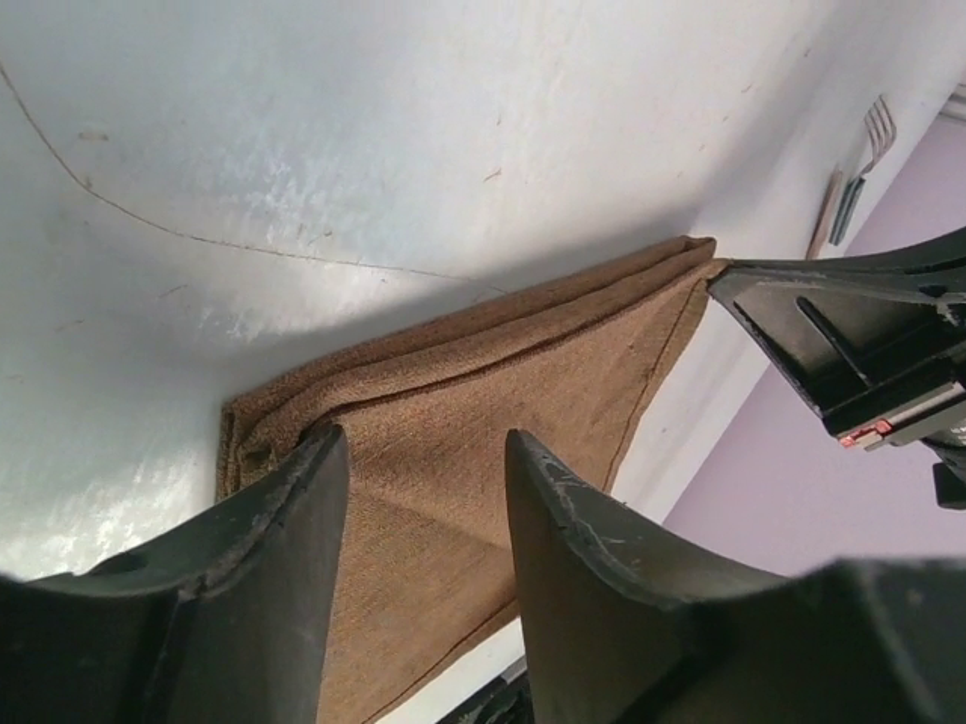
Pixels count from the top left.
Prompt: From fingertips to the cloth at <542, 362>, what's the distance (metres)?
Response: 0.076 m

